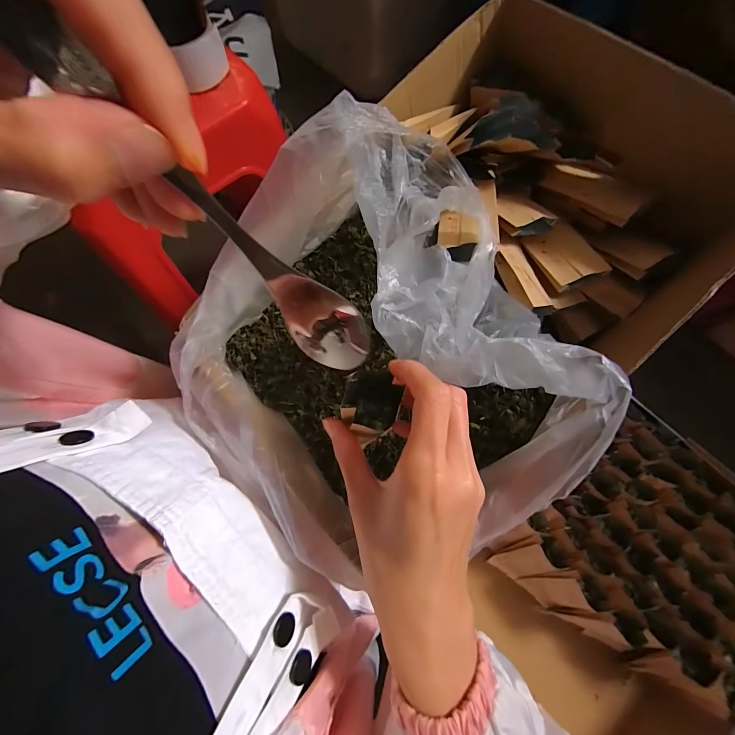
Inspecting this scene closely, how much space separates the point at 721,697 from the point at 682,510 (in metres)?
0.179

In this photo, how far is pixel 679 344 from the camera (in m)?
0.891

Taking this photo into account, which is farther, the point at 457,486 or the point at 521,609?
the point at 521,609

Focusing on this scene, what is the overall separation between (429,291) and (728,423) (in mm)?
1090

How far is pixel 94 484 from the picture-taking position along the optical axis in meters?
0.188

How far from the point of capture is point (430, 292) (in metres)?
0.213

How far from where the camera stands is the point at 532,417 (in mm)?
258

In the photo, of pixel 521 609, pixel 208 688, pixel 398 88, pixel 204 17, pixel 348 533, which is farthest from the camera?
pixel 521 609

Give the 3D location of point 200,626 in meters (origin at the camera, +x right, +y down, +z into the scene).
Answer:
(-0.087, 0.135, 0.175)

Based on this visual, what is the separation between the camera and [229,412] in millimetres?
257

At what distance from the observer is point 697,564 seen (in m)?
0.395

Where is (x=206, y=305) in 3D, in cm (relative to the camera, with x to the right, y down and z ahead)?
(-12.9, -5.0, 27.0)

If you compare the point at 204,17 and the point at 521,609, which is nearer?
the point at 204,17

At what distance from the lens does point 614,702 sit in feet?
1.432

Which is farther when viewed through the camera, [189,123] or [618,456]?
[618,456]

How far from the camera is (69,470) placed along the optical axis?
189 mm

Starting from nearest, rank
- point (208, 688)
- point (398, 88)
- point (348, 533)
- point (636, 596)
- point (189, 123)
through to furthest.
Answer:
point (189, 123), point (208, 688), point (348, 533), point (398, 88), point (636, 596)

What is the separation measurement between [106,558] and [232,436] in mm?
98

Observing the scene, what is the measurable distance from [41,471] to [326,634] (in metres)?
0.194

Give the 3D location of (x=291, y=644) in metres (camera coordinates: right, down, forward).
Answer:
(-0.045, 0.162, 0.197)

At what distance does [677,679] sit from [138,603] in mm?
568

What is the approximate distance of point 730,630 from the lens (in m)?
0.366

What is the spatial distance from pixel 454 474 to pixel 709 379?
1.076 m
